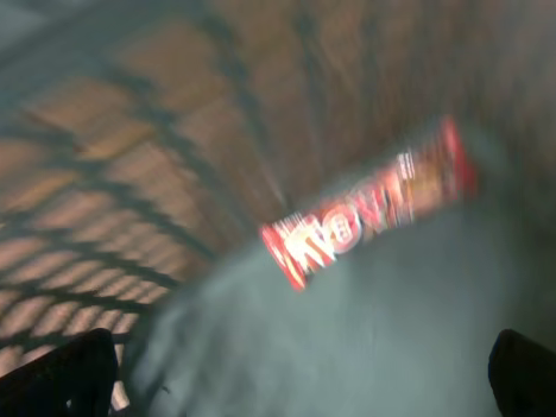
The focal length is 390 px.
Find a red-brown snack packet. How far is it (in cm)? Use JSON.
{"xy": [425, 178], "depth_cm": 31.3}
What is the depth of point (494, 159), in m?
0.323
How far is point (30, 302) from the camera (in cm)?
20.4
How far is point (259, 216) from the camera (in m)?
0.290
